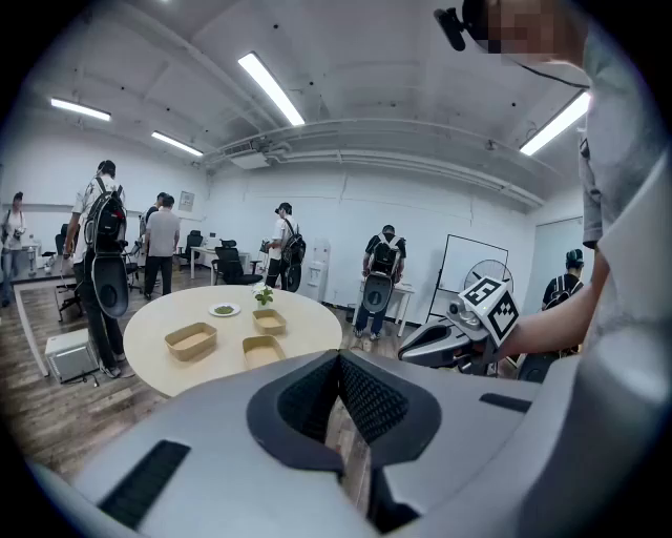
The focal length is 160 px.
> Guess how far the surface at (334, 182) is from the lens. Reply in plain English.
Approximately 3.02 meters.
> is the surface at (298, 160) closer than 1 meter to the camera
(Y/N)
N
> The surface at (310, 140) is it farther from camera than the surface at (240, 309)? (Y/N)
Y
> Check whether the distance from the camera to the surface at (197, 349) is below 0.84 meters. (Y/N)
Y
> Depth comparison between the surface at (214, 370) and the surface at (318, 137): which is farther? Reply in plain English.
It's the surface at (318, 137).
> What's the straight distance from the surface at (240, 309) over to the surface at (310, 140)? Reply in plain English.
It's about 3.58 meters.
